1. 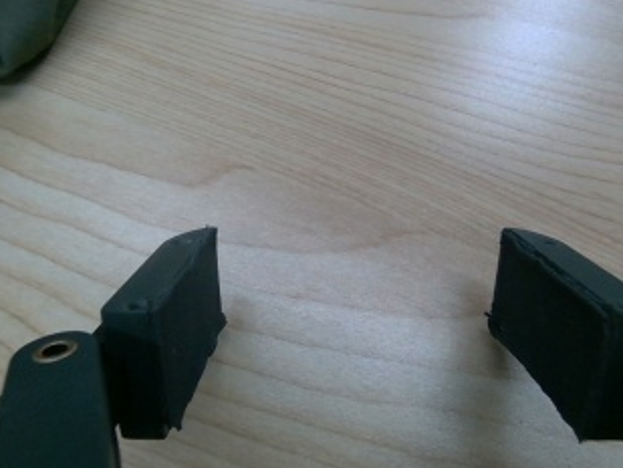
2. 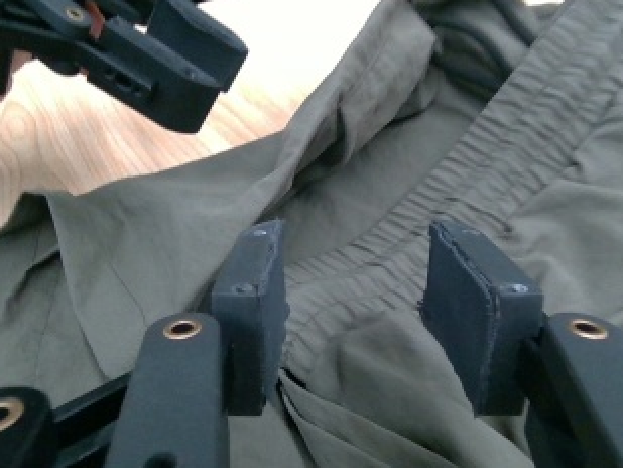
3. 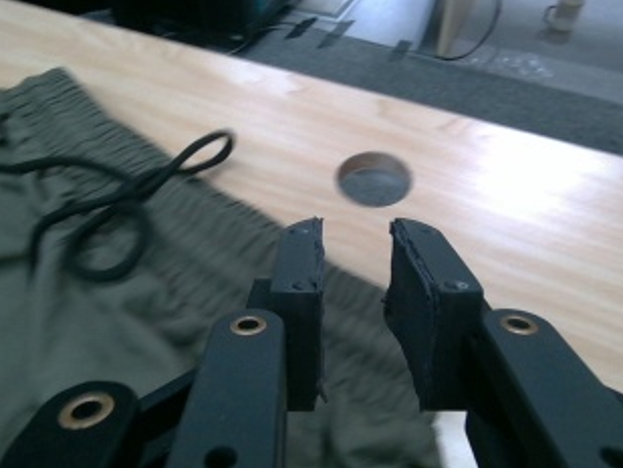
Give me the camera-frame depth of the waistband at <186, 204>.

28.1cm

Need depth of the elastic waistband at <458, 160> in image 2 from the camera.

21.9cm

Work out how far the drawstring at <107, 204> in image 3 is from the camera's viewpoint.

28.0cm

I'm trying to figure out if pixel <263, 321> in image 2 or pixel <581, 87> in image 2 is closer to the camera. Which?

pixel <263, 321> in image 2

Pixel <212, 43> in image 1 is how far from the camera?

16.2cm

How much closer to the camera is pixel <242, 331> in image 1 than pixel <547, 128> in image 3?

110.8cm

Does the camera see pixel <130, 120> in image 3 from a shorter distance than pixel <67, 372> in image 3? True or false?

false

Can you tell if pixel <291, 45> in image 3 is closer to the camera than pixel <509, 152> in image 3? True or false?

false

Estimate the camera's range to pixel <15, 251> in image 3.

26.3cm

